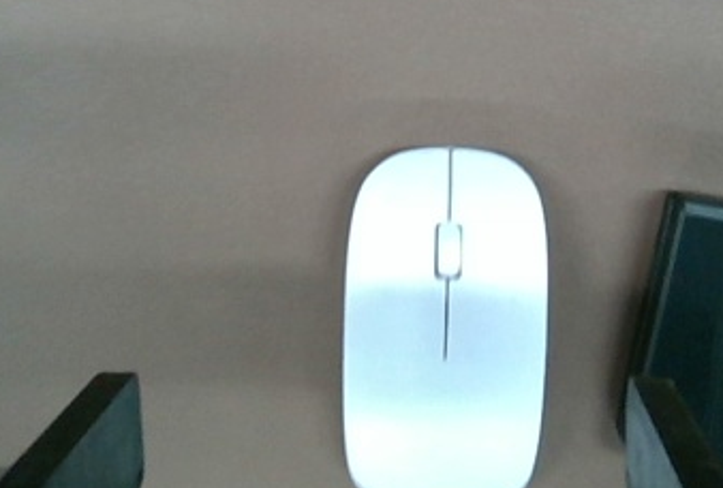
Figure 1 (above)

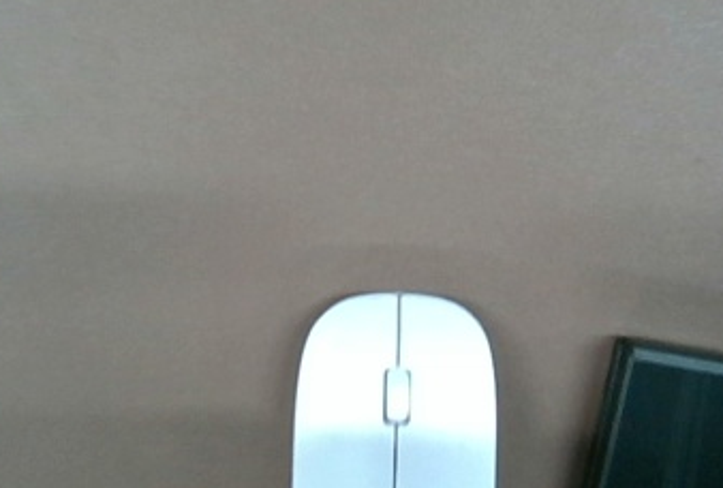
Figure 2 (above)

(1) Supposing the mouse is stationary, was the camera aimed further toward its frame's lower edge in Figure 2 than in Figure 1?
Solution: no
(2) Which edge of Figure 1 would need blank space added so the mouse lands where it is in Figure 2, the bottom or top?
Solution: top
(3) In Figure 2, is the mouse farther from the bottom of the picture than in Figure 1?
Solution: no
